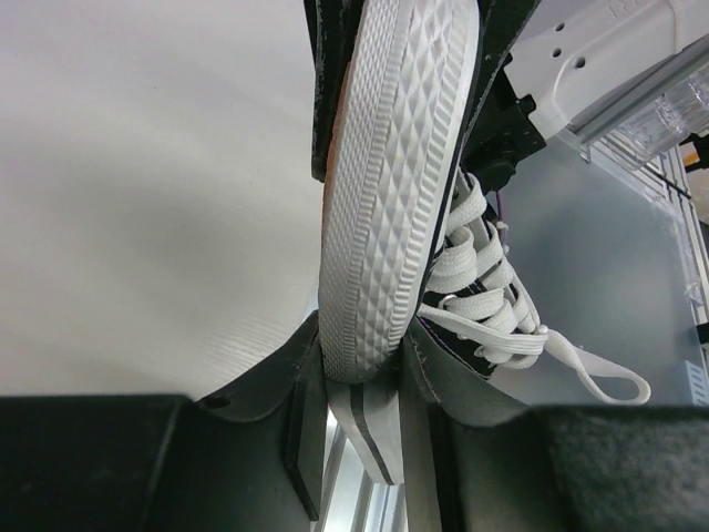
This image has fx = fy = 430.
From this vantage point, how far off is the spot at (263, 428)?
5.3 cm
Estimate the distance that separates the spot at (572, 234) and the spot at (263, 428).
60.3 cm
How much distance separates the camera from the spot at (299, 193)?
39.6 cm
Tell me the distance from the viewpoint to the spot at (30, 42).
33.2 cm
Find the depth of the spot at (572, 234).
57.5 cm
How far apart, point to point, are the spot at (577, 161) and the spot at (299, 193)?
48.5 cm
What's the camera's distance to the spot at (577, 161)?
66.5 cm
